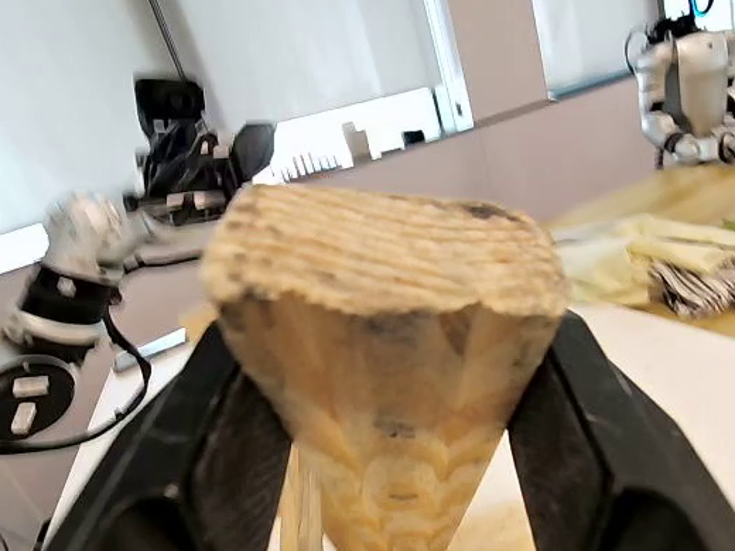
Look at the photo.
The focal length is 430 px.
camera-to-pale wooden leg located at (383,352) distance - 2.3 in
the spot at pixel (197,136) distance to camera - 12.7 in
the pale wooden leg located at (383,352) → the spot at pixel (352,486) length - 1.8 in
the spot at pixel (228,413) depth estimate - 2.4 in
